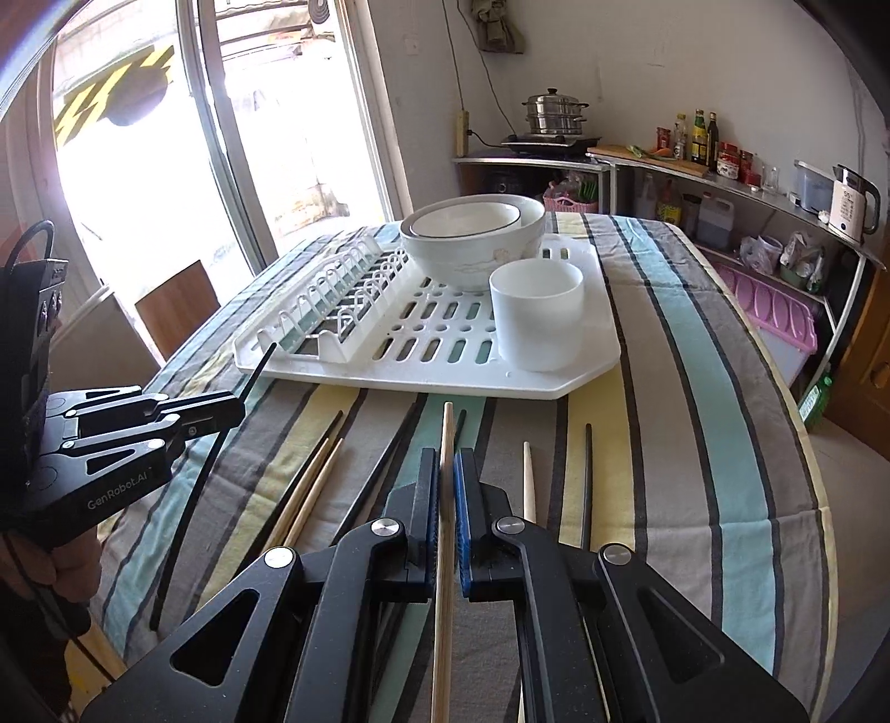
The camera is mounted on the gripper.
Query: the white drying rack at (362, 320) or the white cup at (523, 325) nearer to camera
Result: white cup
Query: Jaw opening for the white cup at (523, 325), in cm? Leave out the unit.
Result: 6
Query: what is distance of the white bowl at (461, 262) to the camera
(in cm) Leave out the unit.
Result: 30
